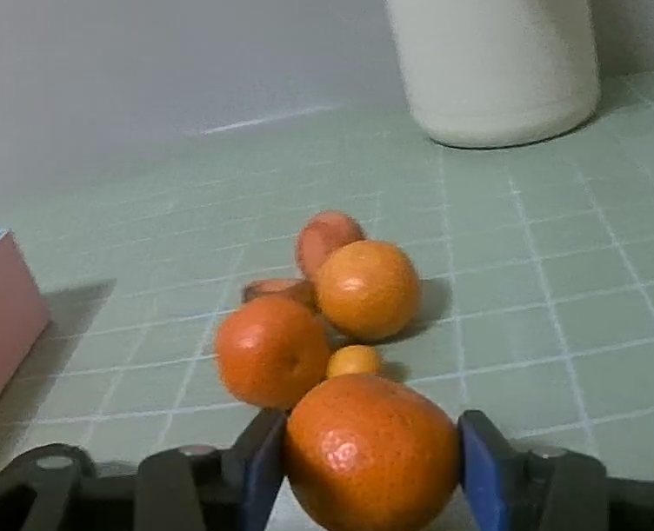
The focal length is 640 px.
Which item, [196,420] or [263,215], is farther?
[263,215]

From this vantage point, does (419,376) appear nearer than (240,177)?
Yes

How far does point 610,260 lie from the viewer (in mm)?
251

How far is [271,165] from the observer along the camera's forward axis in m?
0.457

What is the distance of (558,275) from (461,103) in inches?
6.20

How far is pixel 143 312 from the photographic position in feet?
1.049

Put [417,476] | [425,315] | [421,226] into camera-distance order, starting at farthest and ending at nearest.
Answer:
[421,226] > [425,315] > [417,476]

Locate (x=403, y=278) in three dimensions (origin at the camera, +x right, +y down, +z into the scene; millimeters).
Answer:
(28, 5, 235)

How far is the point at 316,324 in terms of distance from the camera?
218 mm

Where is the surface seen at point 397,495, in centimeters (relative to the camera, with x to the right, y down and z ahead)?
(1.2, 4.2, 11.3)

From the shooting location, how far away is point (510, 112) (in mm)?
363

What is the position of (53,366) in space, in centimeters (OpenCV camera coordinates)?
(-13.5, 4.9, 29.7)

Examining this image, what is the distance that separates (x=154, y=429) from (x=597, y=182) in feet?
0.793

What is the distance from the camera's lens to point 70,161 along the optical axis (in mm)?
576

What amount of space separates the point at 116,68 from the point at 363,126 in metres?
0.225

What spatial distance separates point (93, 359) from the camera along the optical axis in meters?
0.292

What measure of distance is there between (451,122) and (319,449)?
304mm

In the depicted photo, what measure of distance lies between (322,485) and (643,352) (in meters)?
0.137

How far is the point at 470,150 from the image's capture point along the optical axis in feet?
1.281

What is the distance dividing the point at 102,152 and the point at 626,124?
441mm

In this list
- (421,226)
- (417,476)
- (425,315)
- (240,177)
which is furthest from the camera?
(240,177)

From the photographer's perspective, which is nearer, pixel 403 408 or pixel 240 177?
pixel 403 408

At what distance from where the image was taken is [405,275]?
0.236 m
